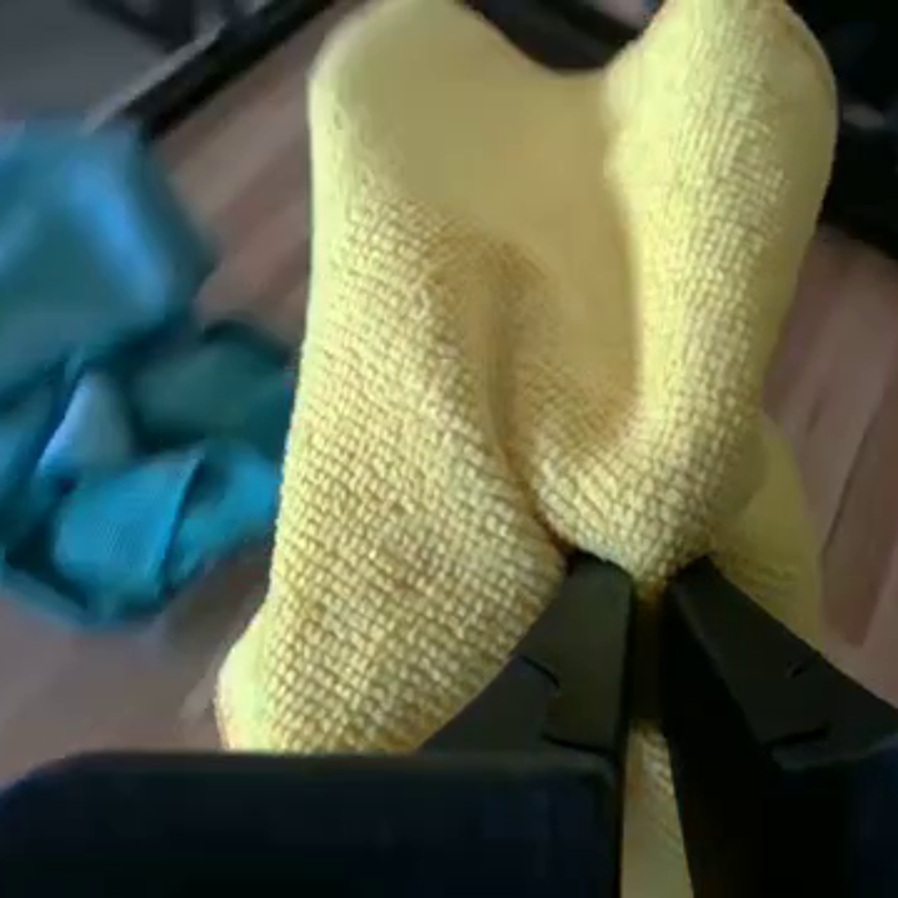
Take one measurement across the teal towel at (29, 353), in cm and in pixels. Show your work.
Real size ~ 19.9 cm
Opposite edges: (29, 128), (29, 597)
Size in the image = 597 - 128 = 469 px
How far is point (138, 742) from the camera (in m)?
0.370
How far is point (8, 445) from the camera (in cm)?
29.8
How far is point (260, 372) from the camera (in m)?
0.348
